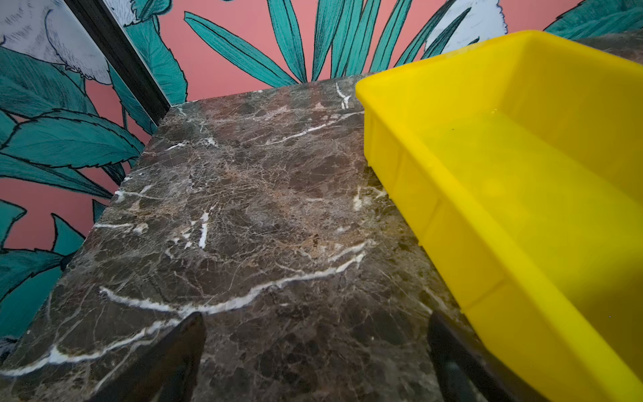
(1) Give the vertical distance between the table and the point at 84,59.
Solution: The point at 84,59 is 8.6 cm above the table.
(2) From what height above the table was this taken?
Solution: The lens's height over the table is 17.1 cm.
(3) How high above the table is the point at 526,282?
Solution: The point at 526,282 is 7.1 cm above the table.
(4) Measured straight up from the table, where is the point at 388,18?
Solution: Measured up from the table, the point at 388,18 is at 5.2 cm.
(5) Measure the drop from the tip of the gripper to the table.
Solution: The fingertips are 6.7 cm off the table.
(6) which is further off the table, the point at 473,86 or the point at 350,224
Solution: The one that's higher is the point at 473,86.
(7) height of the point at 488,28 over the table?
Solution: The point at 488,28 is 1.7 cm above the table.
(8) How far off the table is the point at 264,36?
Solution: Measured up from the table, the point at 264,36 is at 5.7 cm.
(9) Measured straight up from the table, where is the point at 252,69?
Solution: The point at 252,69 is 1.7 cm above the table.
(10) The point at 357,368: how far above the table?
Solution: Measured up from the table, the point at 357,368 is at 0.0 cm.
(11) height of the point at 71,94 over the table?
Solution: The point at 71,94 is 6.8 cm above the table.
